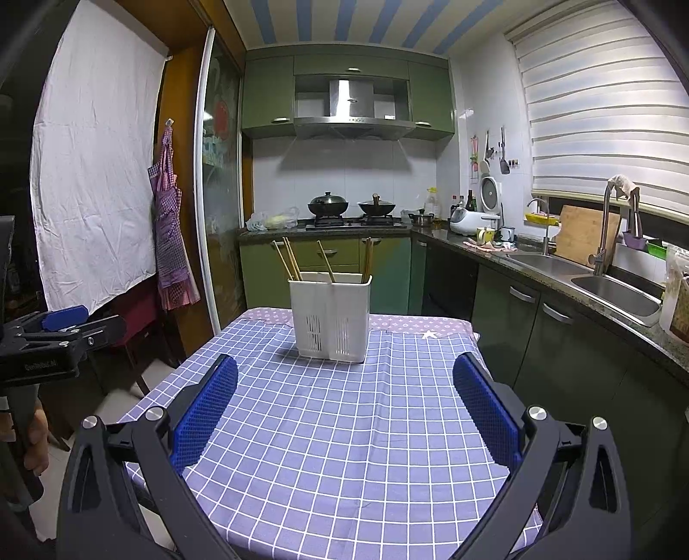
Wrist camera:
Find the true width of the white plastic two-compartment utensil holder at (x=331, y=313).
5.4 inches

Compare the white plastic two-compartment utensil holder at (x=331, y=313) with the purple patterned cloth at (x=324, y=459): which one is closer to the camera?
the purple patterned cloth

